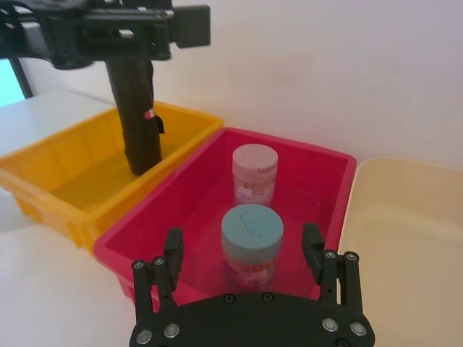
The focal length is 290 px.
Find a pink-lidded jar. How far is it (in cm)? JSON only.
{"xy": [255, 160], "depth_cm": 30.3}
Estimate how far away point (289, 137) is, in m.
0.449
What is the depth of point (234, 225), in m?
0.225
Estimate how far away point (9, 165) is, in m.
0.330
